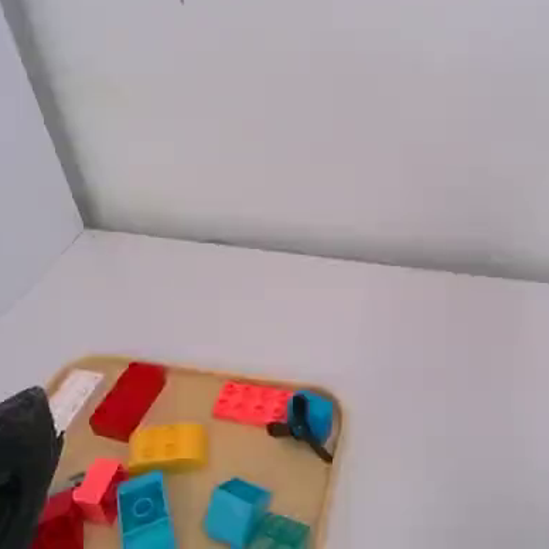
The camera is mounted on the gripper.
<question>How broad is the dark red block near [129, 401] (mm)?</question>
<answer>34 mm</answer>
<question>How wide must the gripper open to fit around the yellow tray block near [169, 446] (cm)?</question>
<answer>3.3 cm</answer>
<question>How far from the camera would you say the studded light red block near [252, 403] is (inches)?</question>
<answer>18.1 in</answer>
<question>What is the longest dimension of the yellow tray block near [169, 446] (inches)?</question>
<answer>2.3 in</answer>
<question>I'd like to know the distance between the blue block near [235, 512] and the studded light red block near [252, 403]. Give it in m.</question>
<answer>0.102 m</answer>
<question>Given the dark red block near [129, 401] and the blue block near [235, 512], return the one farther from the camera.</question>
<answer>the dark red block</answer>
